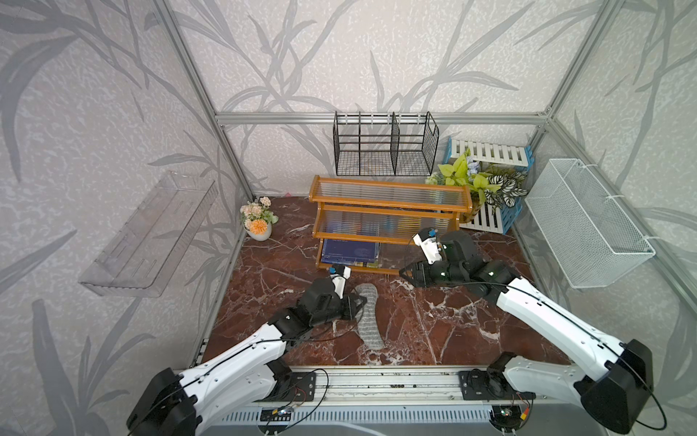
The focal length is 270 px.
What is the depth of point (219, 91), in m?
0.900
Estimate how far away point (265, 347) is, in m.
0.526
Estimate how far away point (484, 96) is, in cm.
92.7
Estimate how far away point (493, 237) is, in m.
1.092
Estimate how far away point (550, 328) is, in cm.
46.0
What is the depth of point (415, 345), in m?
0.826
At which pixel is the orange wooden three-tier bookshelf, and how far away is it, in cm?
(359, 225), 107.6 cm
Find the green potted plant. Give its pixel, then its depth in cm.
(463, 170), 94.3 cm
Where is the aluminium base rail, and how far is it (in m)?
(413, 387), 0.762 m
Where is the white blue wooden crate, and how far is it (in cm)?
(498, 218), 112.9 cm
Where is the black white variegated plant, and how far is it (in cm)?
(509, 180), 91.3 cm
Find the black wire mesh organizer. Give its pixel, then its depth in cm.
(378, 144), 107.2 cm
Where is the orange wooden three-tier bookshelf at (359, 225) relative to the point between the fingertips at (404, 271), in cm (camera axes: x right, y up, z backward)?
-13.6, 12.3, -31.7
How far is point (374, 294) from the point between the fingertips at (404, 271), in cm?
13.3
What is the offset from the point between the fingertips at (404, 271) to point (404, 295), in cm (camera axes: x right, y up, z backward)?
2.2, -11.6, -17.2
